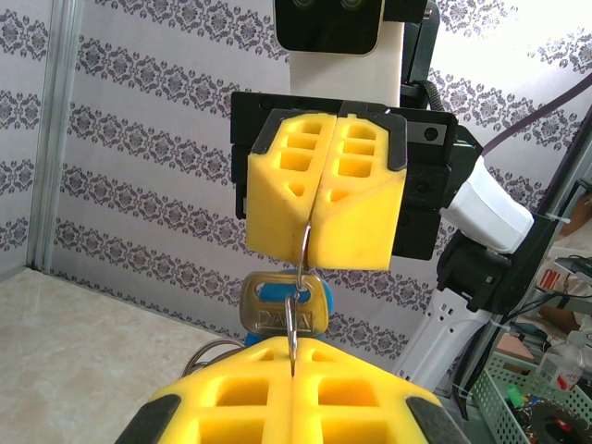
Along the camera's viewing axis, the key at (277, 310) is 106mm out.
The real-world distance between the green basket at (536, 397) and the key at (277, 310) is approximately 904mm.
The depth of the point at (129, 152) minus the depth of the point at (572, 163) comes out to 120mm.
The picture puts the green basket at (536, 397) at a depth of 759mm.
The range from the camera to the point at (534, 41) is 638mm.
